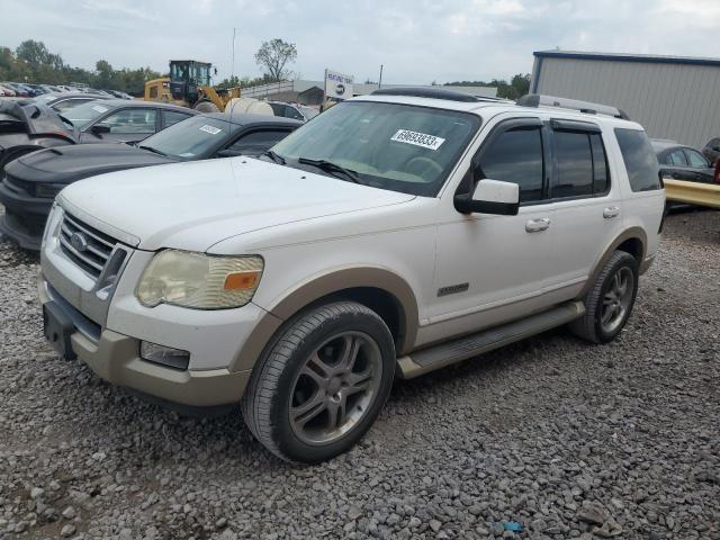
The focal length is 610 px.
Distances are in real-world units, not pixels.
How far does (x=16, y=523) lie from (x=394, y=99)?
125 inches

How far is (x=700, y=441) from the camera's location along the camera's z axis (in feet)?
11.7

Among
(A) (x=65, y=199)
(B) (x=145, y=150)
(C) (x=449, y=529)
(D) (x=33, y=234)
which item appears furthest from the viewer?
(B) (x=145, y=150)

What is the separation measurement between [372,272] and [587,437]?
1.68 meters

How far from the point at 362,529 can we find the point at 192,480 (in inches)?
32.6

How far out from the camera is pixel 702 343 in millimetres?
5258

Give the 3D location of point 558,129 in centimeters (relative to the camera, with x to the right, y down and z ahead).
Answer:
(136, -96, 418)

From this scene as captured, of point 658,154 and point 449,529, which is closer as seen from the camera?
point 449,529

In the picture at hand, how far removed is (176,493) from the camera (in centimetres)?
274

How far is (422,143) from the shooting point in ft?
11.8

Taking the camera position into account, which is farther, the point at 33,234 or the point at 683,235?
the point at 683,235

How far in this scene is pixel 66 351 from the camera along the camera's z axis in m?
2.82

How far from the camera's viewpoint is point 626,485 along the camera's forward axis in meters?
3.08

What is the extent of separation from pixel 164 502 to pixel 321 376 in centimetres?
88

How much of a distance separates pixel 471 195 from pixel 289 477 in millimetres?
1737

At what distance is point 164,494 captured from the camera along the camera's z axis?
2.73m

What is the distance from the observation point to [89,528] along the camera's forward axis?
8.22 feet

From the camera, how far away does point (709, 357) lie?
16.2ft

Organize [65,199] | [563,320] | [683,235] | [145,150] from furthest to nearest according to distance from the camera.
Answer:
[683,235] → [145,150] → [563,320] → [65,199]

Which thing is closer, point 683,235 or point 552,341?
point 552,341

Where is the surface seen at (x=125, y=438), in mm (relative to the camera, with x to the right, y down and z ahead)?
(-1194, 856, 3111)

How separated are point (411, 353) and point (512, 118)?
1.59m

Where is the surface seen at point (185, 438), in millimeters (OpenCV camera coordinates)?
(-908, 873, 3172)
